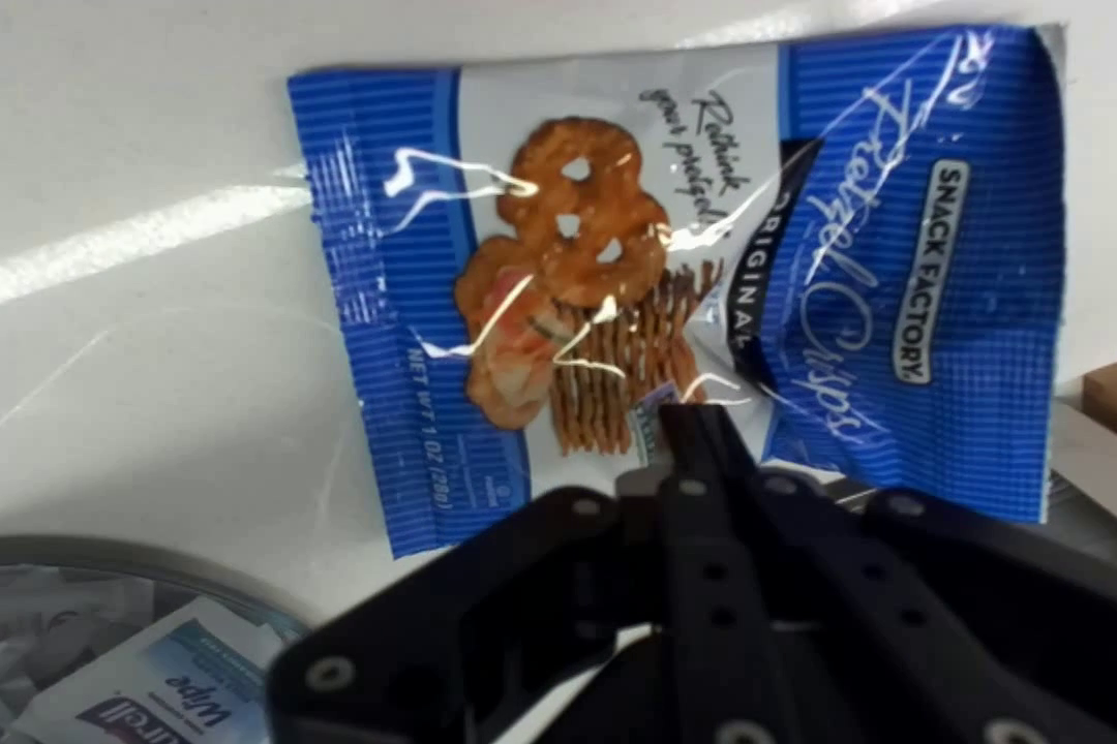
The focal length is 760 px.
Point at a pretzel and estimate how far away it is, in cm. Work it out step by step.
Pixel: (603, 197)
Edges: (537, 129), (641, 297)
Apparent span = √((641 − 537)² + (297 − 129)²) = 198 px
Real span ≈ 4.7 cm
Distance from the camera = focal length × real span ÷ apparent span = 760 × 4.7 ÷ 198 = 18.0 cm
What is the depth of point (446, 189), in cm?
17.8
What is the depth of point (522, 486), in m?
0.213
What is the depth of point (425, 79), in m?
0.170
